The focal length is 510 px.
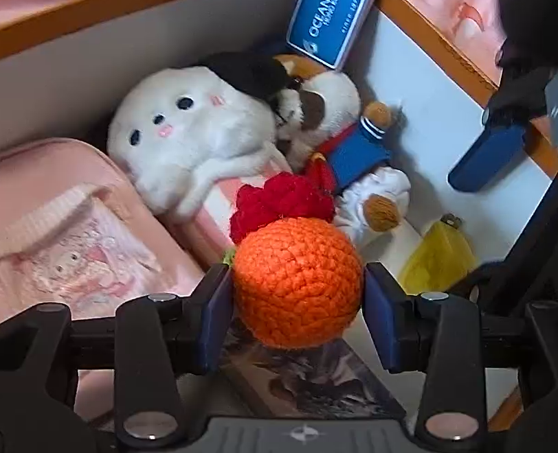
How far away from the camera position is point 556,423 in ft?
0.193

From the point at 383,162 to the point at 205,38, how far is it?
0.106 m

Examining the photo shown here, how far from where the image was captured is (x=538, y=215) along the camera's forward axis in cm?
13.6

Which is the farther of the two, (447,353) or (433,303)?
(433,303)

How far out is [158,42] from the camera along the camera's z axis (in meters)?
0.216

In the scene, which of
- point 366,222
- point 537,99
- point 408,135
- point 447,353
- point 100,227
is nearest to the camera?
point 447,353

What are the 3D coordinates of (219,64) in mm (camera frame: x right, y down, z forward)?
(-28, -74, 226)

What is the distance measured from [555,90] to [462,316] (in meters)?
0.092

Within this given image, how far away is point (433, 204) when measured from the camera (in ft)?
0.890

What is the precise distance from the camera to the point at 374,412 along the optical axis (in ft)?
0.675

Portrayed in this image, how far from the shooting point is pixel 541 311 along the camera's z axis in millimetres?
90

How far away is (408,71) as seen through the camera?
239 mm

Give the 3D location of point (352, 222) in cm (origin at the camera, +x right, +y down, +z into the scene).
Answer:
(3.4, -0.2, 24.0)

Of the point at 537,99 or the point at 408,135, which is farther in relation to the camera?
the point at 408,135

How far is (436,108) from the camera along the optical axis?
238mm

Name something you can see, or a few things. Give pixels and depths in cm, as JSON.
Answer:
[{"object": "orange crocheted ball", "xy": [297, 289], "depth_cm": 13.0}]

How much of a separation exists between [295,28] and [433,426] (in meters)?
0.228
